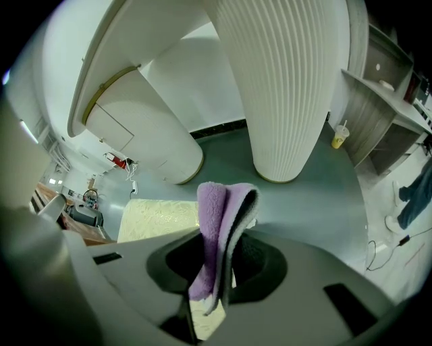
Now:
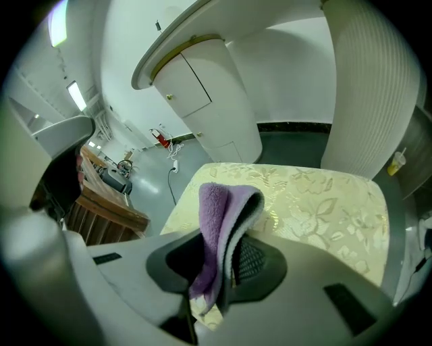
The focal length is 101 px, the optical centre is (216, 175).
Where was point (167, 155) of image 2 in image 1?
[126, 176]
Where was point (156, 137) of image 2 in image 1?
[112, 160]
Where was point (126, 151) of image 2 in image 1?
[88, 179]
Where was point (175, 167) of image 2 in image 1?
[135, 189]
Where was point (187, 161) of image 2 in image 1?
[144, 180]
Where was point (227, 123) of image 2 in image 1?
[156, 147]
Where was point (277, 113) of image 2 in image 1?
[211, 117]
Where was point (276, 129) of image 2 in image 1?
[215, 132]
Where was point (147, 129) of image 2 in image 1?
[101, 154]
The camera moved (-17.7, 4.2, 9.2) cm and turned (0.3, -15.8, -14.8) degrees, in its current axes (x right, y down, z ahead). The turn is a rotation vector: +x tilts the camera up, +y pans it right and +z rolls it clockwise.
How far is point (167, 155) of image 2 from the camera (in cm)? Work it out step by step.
Match in image 1: (126, 176)
Lens distortion: too large to triangulate
Depth by eye ≈ 158.7 cm
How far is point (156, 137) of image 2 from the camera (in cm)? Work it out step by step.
Match in image 1: (112, 160)
Lens distortion: too large to triangulate
Depth by eye ≈ 171.2 cm
